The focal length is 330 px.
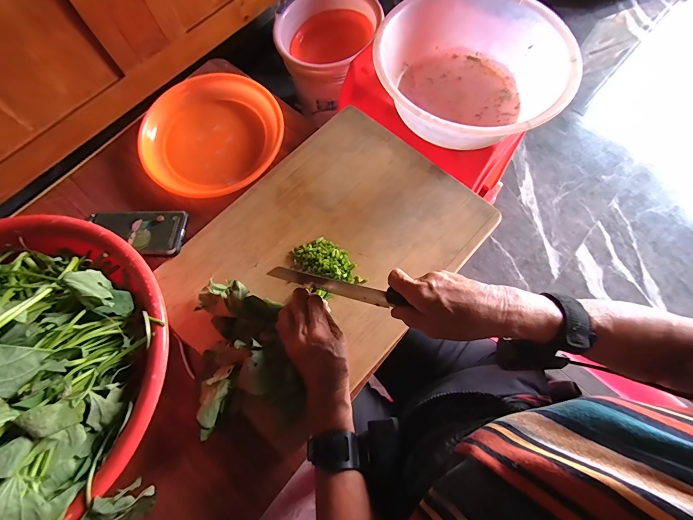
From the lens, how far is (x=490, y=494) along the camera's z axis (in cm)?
23.5

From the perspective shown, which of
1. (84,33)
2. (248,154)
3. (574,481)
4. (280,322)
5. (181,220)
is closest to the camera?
(574,481)

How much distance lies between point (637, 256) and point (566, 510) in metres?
1.142

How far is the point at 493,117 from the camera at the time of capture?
0.541m

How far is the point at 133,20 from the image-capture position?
2.311 feet

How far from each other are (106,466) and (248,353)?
0.524 feet

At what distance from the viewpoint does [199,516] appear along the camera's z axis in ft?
1.249

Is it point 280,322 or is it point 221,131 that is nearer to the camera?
point 280,322

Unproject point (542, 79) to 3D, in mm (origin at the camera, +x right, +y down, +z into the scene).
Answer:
(309, -284, 519)

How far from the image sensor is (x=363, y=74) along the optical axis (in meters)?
0.578

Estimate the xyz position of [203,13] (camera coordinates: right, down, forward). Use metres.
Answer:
(-0.353, -0.609, 0.812)

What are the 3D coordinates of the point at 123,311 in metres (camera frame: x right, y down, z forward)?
(-0.238, 0.054, 0.350)

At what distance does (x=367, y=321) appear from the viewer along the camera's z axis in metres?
0.439

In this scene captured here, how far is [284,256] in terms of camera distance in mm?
469

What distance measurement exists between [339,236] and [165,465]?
1.176ft

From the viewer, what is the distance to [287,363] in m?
0.400

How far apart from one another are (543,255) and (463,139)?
2.362 feet

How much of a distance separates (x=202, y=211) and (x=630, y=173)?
1.393 meters

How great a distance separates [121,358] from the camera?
13.66 inches

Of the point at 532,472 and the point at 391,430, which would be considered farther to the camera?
the point at 391,430

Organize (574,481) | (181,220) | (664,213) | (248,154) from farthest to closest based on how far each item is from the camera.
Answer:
(664,213), (248,154), (181,220), (574,481)

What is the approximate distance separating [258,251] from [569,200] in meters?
1.089

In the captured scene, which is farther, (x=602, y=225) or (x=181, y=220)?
(x=602, y=225)
